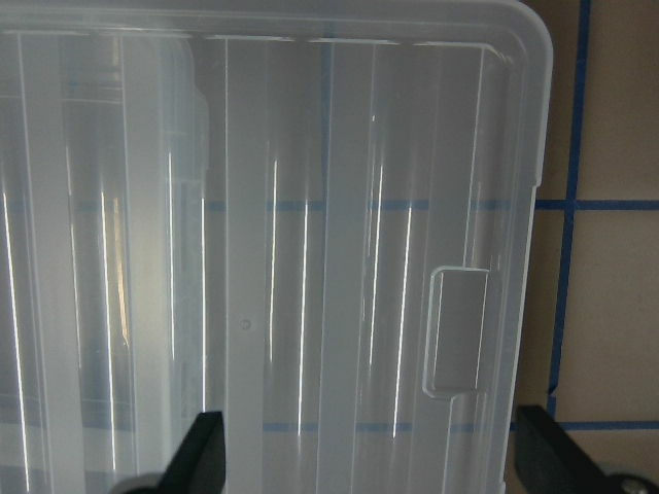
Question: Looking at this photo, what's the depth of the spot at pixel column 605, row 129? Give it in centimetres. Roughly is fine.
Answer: ~46 centimetres

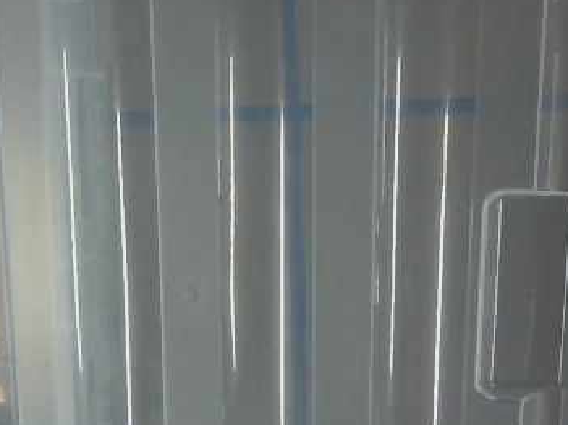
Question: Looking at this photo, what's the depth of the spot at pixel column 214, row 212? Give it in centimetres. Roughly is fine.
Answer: ~48 centimetres

